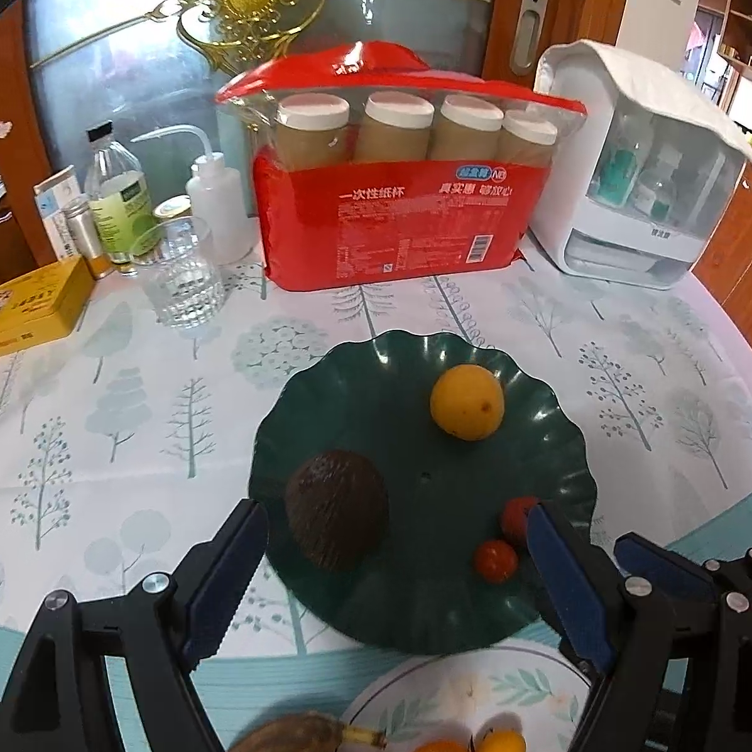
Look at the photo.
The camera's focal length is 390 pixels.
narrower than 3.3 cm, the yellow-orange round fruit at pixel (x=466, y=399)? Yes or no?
No.
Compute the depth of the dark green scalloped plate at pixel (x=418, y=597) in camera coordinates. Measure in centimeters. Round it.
22
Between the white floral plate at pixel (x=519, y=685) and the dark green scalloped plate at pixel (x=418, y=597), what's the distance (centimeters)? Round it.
10
